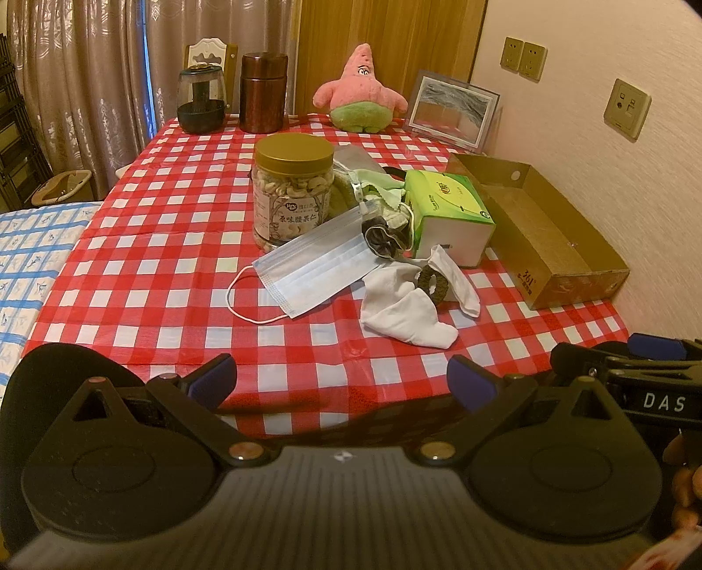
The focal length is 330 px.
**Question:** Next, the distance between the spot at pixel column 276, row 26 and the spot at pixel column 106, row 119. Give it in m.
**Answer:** roughly 1.111 m

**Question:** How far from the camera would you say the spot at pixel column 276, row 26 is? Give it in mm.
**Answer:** roughly 1246 mm

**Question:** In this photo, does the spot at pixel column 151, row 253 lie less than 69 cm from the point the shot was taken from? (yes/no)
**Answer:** yes

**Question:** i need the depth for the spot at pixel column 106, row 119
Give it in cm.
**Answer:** roughly 137.5 cm

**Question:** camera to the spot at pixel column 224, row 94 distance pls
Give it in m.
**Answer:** roughly 0.718 m

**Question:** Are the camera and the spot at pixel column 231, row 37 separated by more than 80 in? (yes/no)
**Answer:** no

